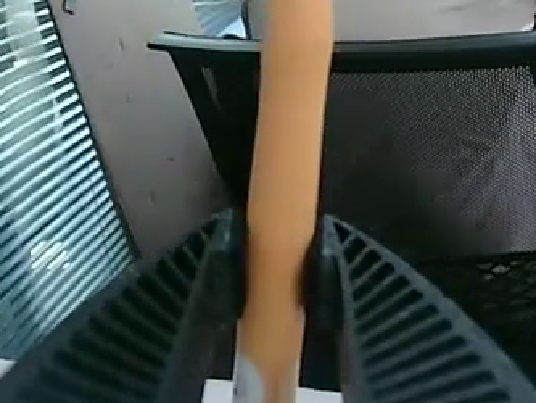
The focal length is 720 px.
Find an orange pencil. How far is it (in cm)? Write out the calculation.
Location: (300, 24)
Opposite edges: (248, 213), (317, 220)
Size in the image = sqrt((317 - 248)**2 + (220 - 213)**2) = 69 px
Real size ~ 1.3 cm
Distance = focal length * real size / size in the image = 720 * 1.3 / 69 = 13.6 cm
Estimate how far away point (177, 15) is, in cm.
138.8
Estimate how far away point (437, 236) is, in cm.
83.1
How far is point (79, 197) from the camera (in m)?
1.28
